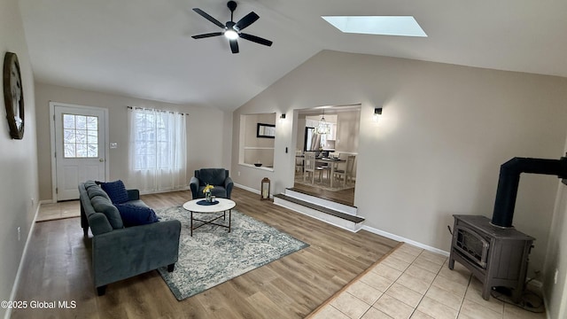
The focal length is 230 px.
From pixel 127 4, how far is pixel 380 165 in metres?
4.27

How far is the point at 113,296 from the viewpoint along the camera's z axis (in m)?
2.18

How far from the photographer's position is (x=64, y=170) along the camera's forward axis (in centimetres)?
491

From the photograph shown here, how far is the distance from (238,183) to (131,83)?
375cm

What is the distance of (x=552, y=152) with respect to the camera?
2.60m

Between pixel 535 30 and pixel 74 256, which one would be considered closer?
pixel 535 30

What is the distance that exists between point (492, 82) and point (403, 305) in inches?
114

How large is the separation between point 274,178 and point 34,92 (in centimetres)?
508

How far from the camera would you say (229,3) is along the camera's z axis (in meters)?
2.91

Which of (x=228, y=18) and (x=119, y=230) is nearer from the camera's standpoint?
(x=119, y=230)

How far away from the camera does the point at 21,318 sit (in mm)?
1881

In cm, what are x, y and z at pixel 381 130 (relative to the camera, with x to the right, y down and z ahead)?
(167, -49, 392)

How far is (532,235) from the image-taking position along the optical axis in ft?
8.80

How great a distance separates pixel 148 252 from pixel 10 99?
178 cm

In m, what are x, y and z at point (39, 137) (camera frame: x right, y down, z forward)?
(-4.89, -0.44, 4.60)

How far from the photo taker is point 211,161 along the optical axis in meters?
7.20

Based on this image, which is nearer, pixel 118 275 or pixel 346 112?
pixel 118 275

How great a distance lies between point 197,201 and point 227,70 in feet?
9.18

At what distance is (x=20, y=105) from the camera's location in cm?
253

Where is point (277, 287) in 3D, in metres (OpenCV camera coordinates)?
(-0.06, 1.36, 2.43)

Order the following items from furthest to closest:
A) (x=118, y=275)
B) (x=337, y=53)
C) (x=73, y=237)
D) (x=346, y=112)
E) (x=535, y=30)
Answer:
(x=346, y=112) > (x=337, y=53) > (x=73, y=237) > (x=118, y=275) > (x=535, y=30)

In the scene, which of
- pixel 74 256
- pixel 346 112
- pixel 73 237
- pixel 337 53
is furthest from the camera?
pixel 346 112

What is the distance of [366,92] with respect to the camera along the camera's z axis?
407 centimetres
